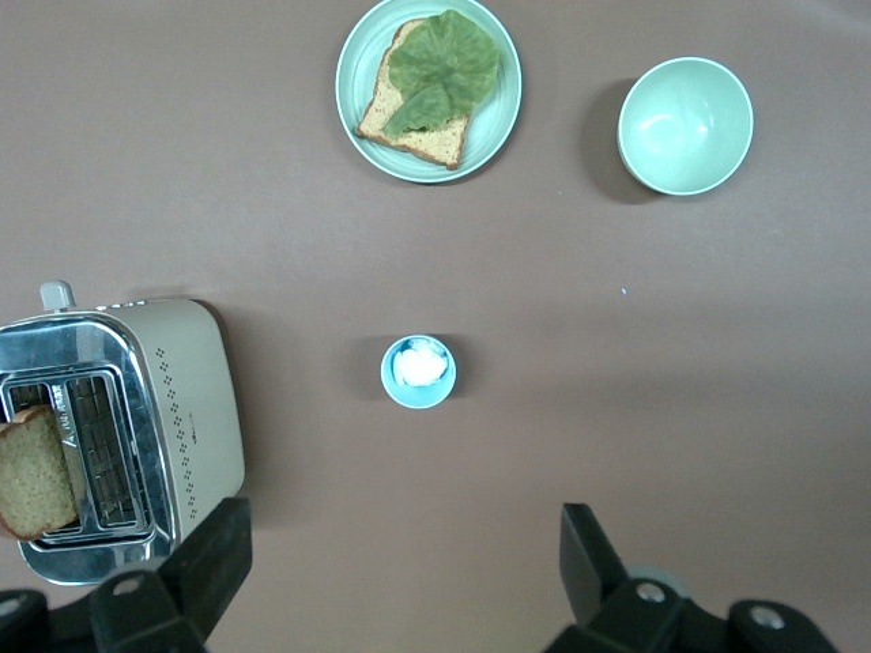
Give me the in-plane correction for aiming the gripper at the toaster. 10.1in left; 0.0in up
The gripper tips — how far from the small grey-blue plastic cup at x=430, y=395? 16.7in
How far forward must the end effector still travel before its fingertips come level with the toaster? 11.4in
